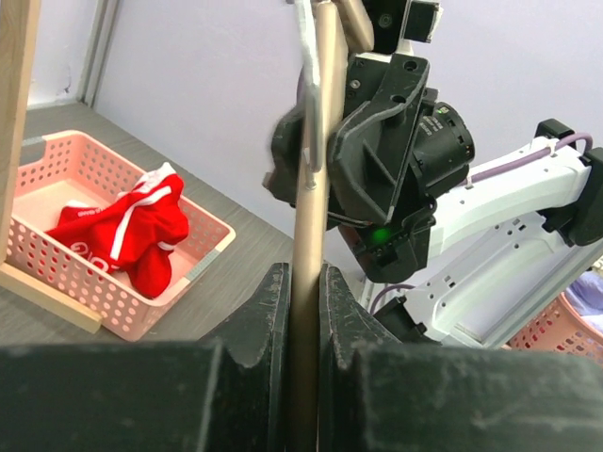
The spot at pixel (13, 168) or the spot at pixel (456, 274), farther from camera?
A: the spot at pixel (13, 168) B: the spot at pixel (456, 274)
B
Find the difference in distance from the camera, the spot at pixel (601, 20) versus the spot at pixel (404, 118).
A: 38 centimetres B: 18 centimetres C: 80 centimetres D: 8 centimetres
A
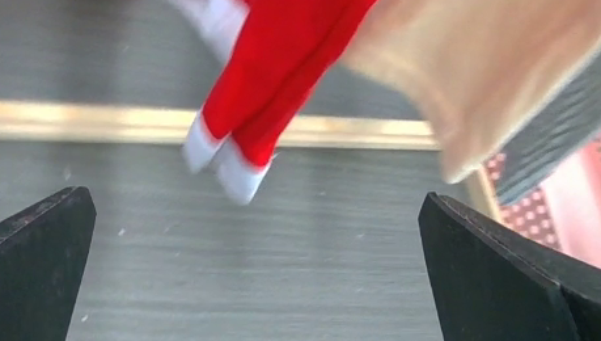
The spot at pixel (496, 87) or the spot at pixel (4, 314), farther from camera?
A: the spot at pixel (496, 87) B: the spot at pixel (4, 314)
A
Find the difference in distance from the camera, the spot at pixel (245, 230) versus the spot at pixel (468, 160).
A: 11 centimetres B: 23 centimetres C: 16 centimetres
B
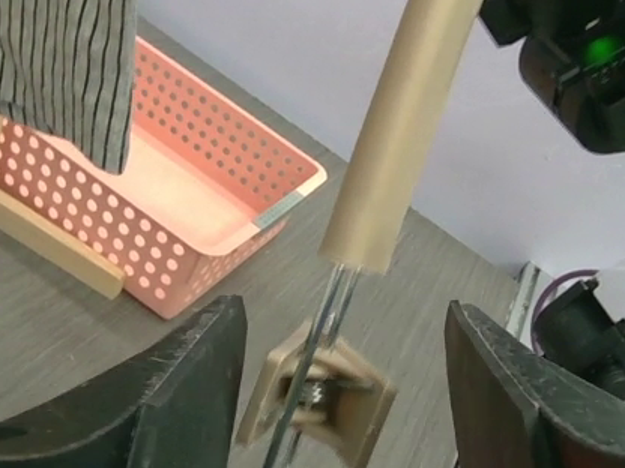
The spot at pixel (211, 30) or the spot at pixel (451, 41), farther from camera?
A: the spot at pixel (451, 41) B: the spot at pixel (211, 30)
B
Find the difference in distance from the camera, the spot at pixel (218, 27) versus the spot at pixel (463, 371).
A: 37 centimetres B: 17 centimetres C: 79 centimetres
C
